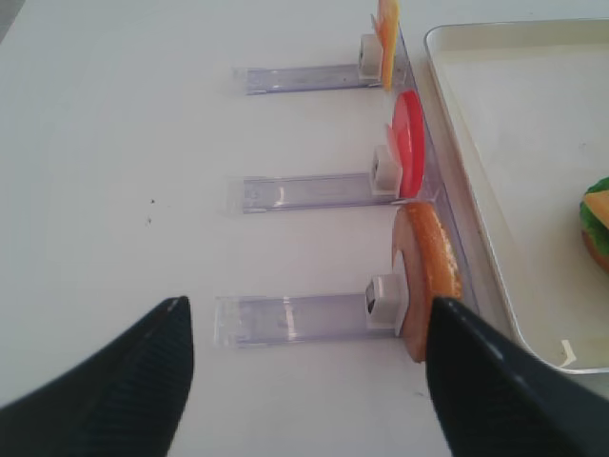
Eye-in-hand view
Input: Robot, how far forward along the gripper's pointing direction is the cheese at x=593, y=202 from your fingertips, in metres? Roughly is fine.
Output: Close to 0.20m.
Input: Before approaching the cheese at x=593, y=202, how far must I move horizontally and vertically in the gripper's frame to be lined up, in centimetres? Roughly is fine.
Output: Move 20cm right and 5cm down.
